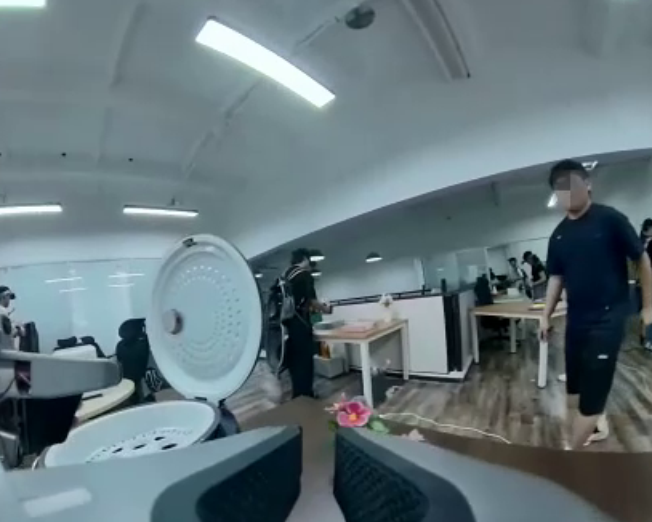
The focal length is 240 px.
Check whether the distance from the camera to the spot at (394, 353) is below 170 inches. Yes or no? yes
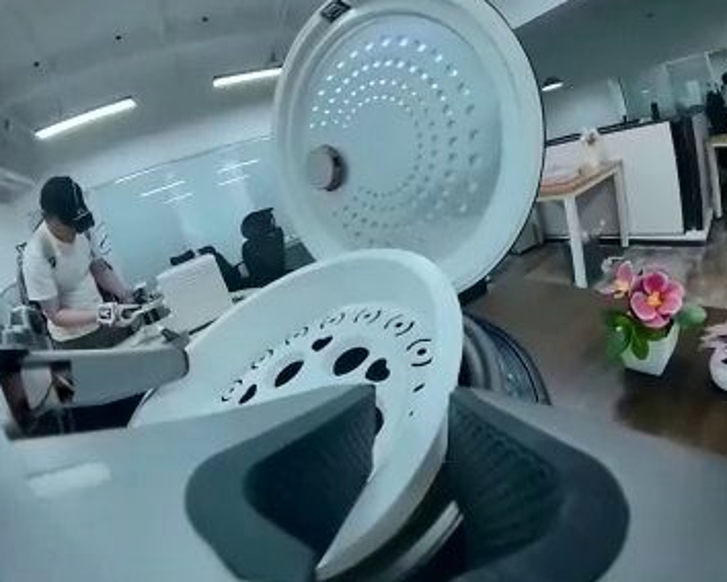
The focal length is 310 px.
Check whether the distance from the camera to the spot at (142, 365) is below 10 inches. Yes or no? yes
